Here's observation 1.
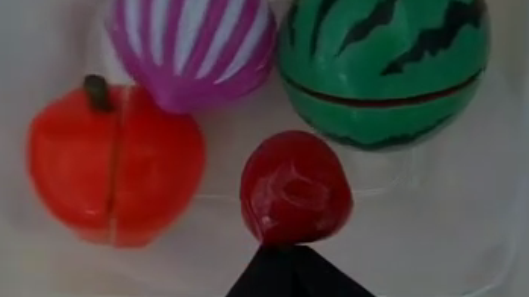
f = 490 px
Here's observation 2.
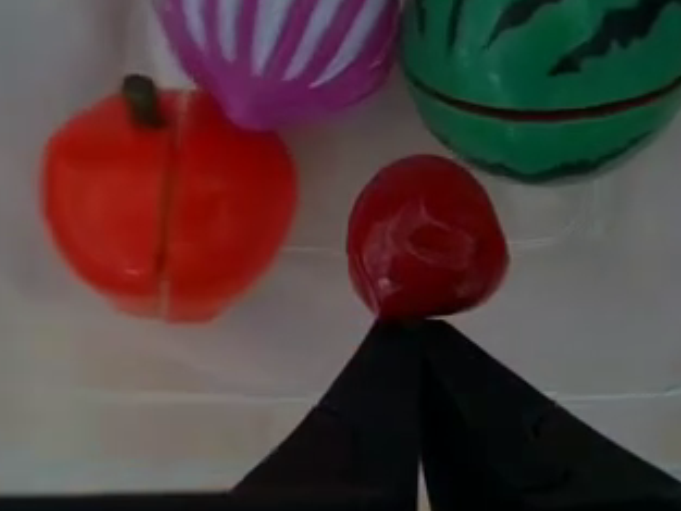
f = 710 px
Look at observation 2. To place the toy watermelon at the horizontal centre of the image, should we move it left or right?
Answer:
left
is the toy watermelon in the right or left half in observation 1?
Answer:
right
